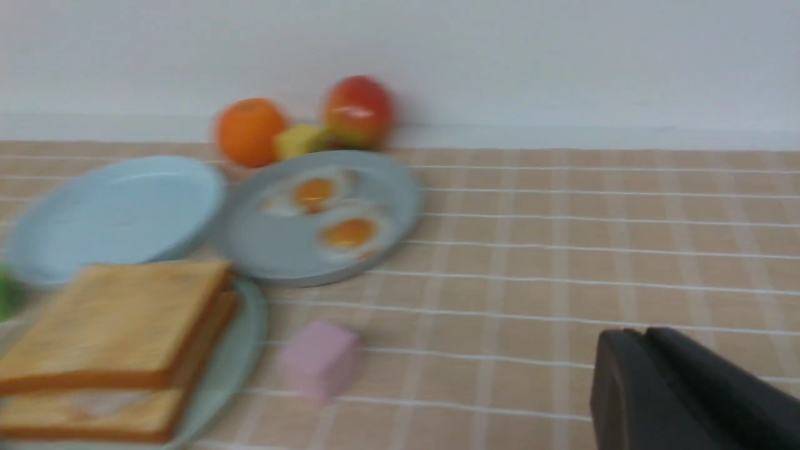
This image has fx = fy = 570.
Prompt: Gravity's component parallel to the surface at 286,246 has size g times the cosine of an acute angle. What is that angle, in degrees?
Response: 89

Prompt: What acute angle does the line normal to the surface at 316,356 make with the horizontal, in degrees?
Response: 88

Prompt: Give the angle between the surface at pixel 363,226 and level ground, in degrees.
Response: 3

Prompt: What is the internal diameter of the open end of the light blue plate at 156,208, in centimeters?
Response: 17.4

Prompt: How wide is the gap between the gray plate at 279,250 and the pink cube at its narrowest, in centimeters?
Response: 6.8

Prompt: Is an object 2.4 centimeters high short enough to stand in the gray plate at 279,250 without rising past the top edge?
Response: No.

